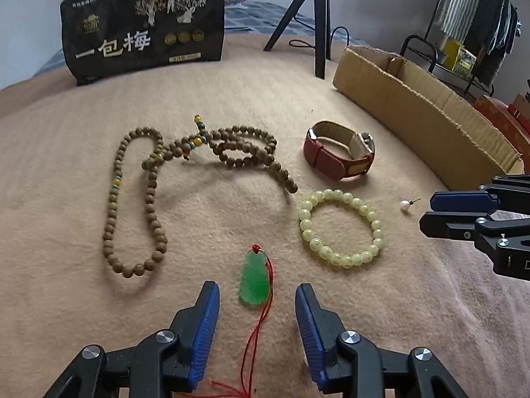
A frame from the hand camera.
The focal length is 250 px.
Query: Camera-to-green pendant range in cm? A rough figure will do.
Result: 14 centimetres
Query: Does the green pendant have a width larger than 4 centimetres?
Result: no
